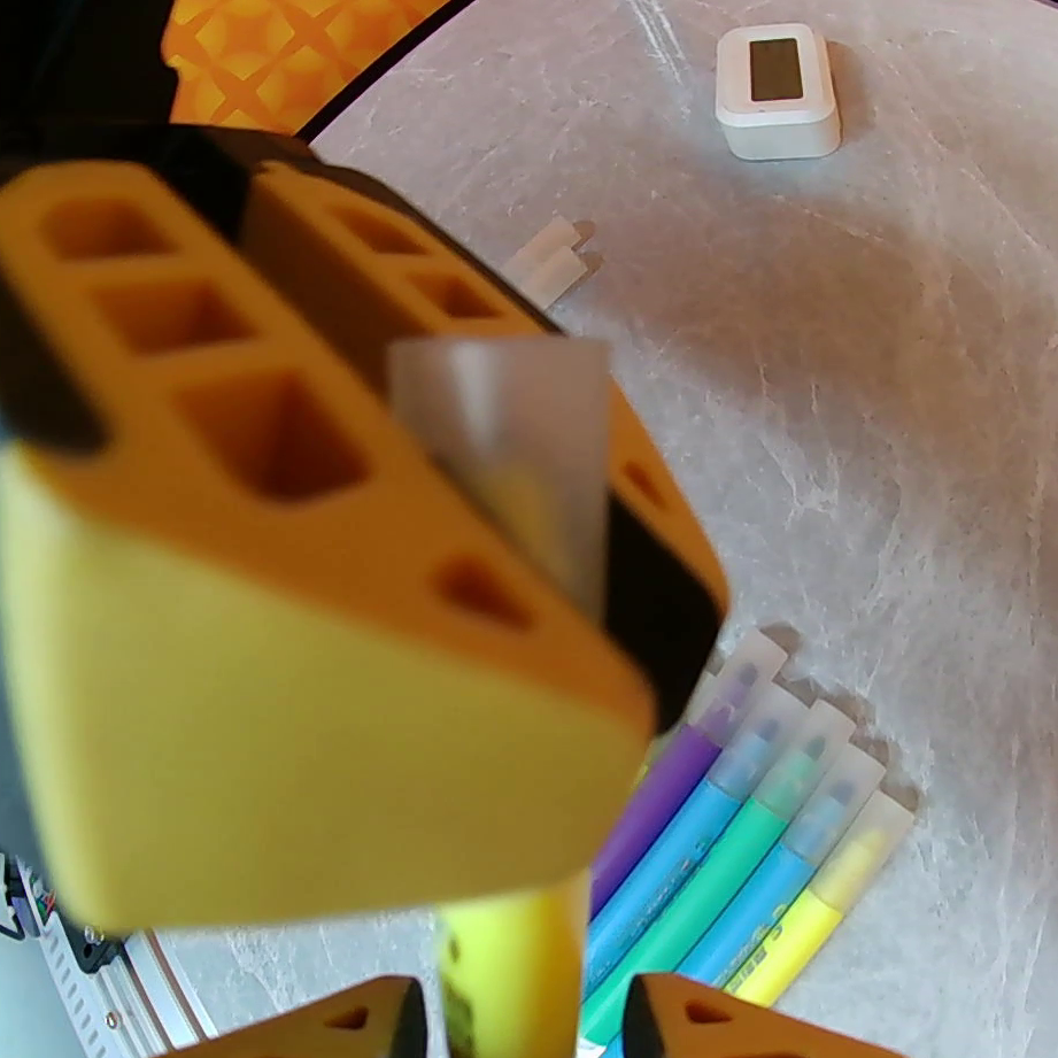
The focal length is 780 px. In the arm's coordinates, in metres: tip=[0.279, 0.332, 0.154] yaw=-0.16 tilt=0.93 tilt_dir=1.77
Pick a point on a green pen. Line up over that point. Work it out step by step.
Green pen: pixel (740, 850)
Where the gripper would land: (523, 984)
Error right in the image: about 0.009 m
Error up in the image: about 0.021 m
Image right, in the arm's axes = (cos(yaw), sin(yaw)) = (cos(-0.16), sin(-0.16)) = (0.987, -0.159)
Image up, in the arm's axes = (-sin(yaw), cos(yaw)) = (0.159, 0.987)
Move = error right * image right + error up * image up = 0.009 * (0.987, -0.159) + 0.021 * (0.159, 0.987) = (0.012, 0.019) m
Target = tip + move = (0.279, 0.332) + (0.012, 0.019) = (0.291, 0.351) m
Length of the move = sqrt(0.012^2 + 0.019^2) = 0.022 m
Already lined up (within 0.02 m)? 0.022 >= 0.02, so no
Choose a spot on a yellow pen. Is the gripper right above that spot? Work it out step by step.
Yellow pen: pixel (882, 821)
Where the gripper would land: (523, 984)
Error right in the image: about 0.053 m
Error up in the image: about 0.025 m
Image right, in the arm's axes = (cos(yaw), sin(yaw)) = (cos(-0.16), sin(-0.16)) = (0.987, -0.159)
Image up, in the arm's axes = (-sin(yaw), cos(yaw)) = (0.159, 0.987)
Move = error right * image right + error up * image up = 0.053 * (0.987, -0.159) + 0.025 * (0.159, 0.987) = (0.056, 0.016) m
Target = tip + move = (0.279, 0.332) + (0.056, 0.016) = (0.335, 0.348) m
Length of the move = sqrt(0.056^2 + 0.016^2) = 0.058 m
Lined up (within 0.02 m)? 0.058 >= 0.02, so no
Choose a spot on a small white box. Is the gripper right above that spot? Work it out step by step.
Small white box: pixel (775, 86)
Where the gripper would land: (523, 984)
Error right in the image: about 0.081 m
Error up in the image: about 0.325 m
Image right, in the arm's axes = (cos(yaw), sin(yaw)) = (cos(-0.16), sin(-0.16)) = (0.987, -0.159)
Image up, in the arm's axes = (-sin(yaw), cos(yaw)) = (0.159, 0.987)
Move = error right * image right + error up * image up = 0.081 * (0.987, -0.159) + 0.325 * (0.159, 0.987) = (0.132, 0.308) m
Target = tip + move = (0.279, 0.332) + (0.132, 0.308) = (0.411, 0.640) m
Length of the move = sqrt(0.132^2 + 0.308^2) = 0.335 m
Lined up (within 0.02 m)? 0.335 >= 0.02, so no
